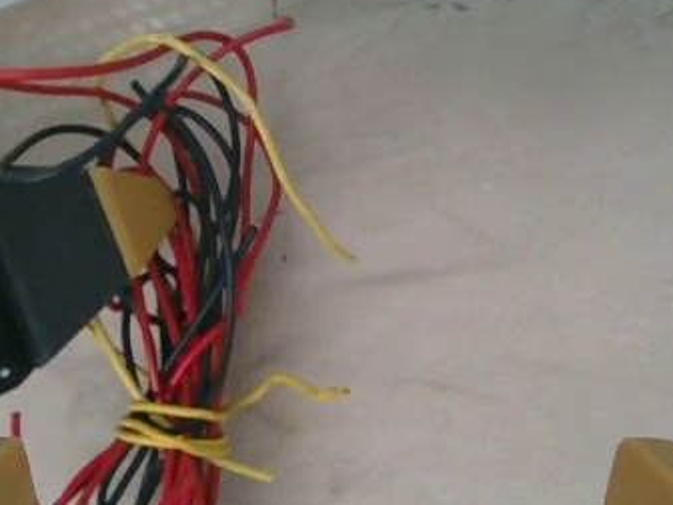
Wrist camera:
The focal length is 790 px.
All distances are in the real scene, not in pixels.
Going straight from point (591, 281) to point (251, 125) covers 13.0 cm.
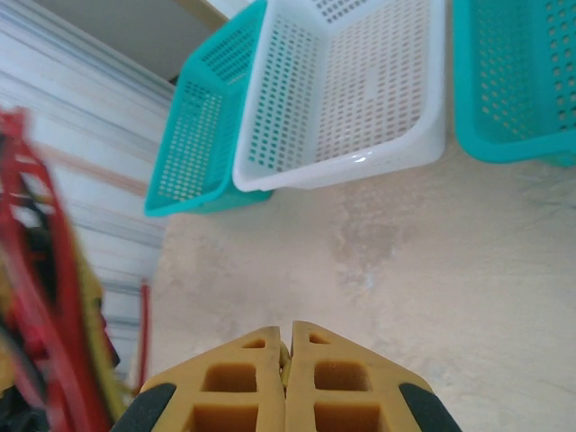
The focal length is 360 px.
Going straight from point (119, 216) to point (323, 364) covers 81.4 cm.
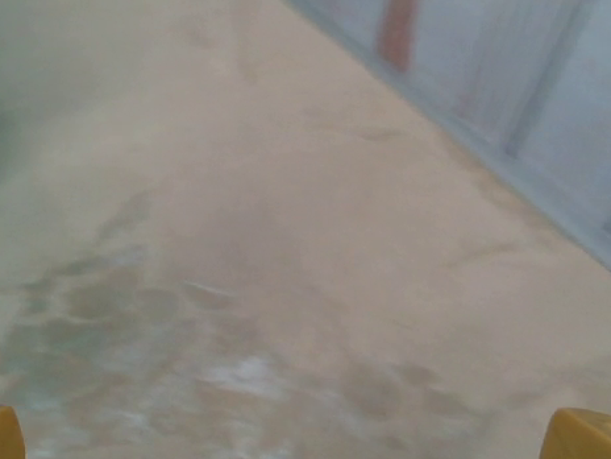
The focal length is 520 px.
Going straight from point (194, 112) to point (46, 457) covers 17.7 cm.
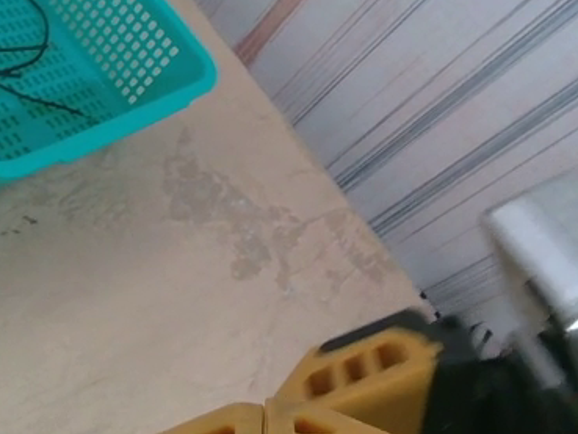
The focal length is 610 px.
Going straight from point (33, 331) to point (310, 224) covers 33.8 cm.
